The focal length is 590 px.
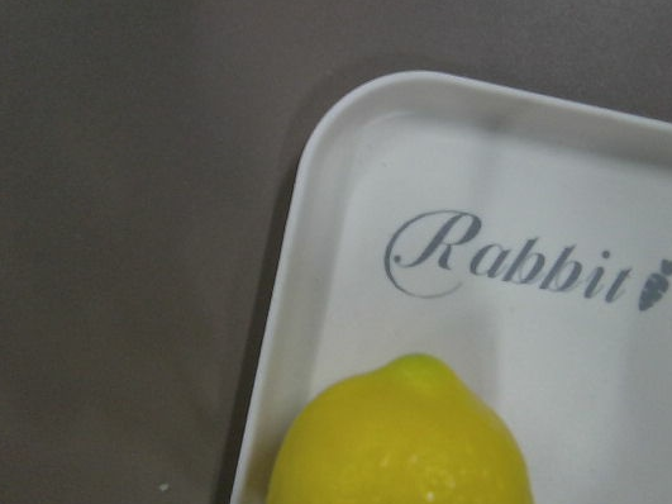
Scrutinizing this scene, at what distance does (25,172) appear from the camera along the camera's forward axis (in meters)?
0.175

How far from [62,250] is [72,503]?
0.247 feet

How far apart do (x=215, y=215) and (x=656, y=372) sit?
5.59 inches

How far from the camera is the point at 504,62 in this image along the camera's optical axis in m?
0.175

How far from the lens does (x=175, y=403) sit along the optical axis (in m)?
0.178

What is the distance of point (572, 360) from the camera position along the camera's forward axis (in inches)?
6.98

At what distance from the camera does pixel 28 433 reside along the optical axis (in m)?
0.177

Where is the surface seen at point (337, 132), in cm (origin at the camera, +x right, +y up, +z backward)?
(0.0, 3.4, -16.7)

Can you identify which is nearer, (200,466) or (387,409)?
(387,409)

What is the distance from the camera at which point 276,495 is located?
13.8cm

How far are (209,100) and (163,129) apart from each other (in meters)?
0.016

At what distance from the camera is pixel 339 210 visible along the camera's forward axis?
17.5 centimetres

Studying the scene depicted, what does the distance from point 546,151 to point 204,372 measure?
4.80 inches

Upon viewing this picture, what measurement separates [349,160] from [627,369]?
106 mm

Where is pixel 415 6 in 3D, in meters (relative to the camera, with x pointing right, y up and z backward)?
(0.024, 0.073, -0.174)

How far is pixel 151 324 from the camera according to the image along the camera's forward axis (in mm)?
177

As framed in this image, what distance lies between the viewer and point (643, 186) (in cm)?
17.6

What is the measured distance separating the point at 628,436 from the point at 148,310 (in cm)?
15.0

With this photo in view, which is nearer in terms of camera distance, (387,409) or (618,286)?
(387,409)

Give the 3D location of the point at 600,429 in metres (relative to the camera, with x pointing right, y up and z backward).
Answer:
(0.081, -0.054, -0.178)

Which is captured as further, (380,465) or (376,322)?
(376,322)
